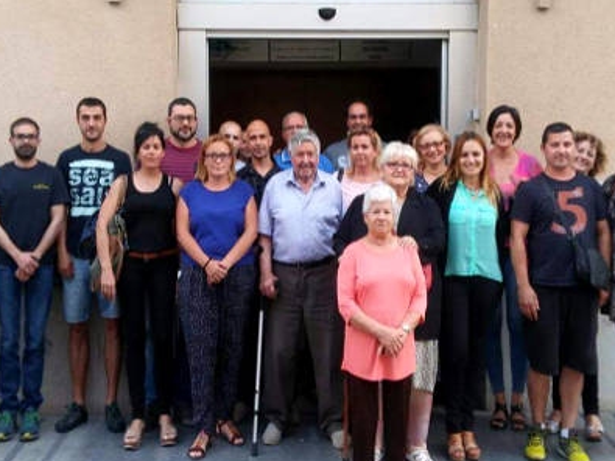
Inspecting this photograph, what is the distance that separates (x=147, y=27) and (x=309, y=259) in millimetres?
2143

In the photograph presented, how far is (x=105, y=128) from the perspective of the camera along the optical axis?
5750 millimetres

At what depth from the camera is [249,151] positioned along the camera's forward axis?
18.5 ft

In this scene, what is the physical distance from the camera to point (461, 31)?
6155 millimetres

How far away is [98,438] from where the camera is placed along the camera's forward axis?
17.5 ft

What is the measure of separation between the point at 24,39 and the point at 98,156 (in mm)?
1084

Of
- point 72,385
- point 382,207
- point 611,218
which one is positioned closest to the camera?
point 382,207

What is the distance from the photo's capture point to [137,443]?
5.14m

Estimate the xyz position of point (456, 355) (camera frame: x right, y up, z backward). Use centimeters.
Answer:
(90, -76, -486)

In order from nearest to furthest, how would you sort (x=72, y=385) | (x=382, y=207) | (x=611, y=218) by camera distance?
1. (x=382, y=207)
2. (x=611, y=218)
3. (x=72, y=385)

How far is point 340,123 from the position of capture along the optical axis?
9.29m

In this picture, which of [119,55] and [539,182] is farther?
[119,55]

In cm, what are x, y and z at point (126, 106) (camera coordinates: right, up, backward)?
(-130, 89, -580)

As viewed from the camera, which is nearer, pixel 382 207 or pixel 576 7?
pixel 382 207

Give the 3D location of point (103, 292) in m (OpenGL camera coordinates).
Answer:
(-1.30, -0.39, -5.15)

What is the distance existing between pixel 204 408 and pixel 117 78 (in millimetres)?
2421

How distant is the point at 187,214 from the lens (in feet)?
16.5

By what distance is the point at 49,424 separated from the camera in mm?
5633

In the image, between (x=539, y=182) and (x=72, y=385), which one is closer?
(x=539, y=182)

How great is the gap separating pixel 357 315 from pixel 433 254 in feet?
2.54

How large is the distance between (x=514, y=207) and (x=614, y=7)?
6.75ft

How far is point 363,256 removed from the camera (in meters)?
4.19

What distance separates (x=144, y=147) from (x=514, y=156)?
96.0 inches
